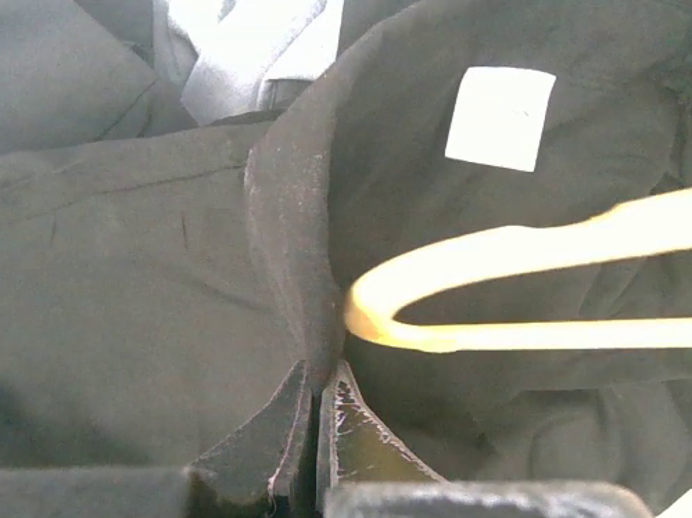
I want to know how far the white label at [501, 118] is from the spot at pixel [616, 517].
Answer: Approximately 17.1 centimeters.
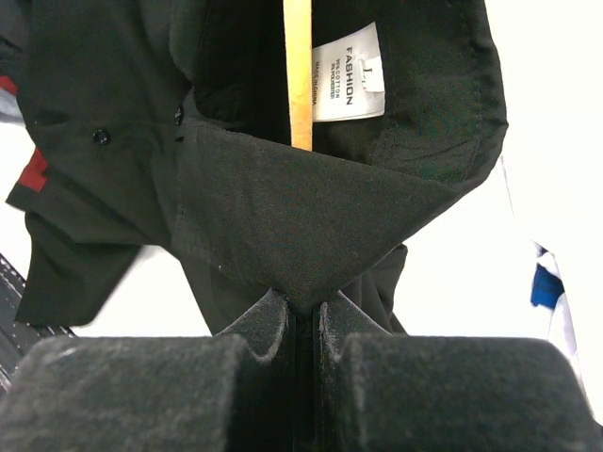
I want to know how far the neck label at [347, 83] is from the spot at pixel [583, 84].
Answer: Approximately 40.2 centimeters.
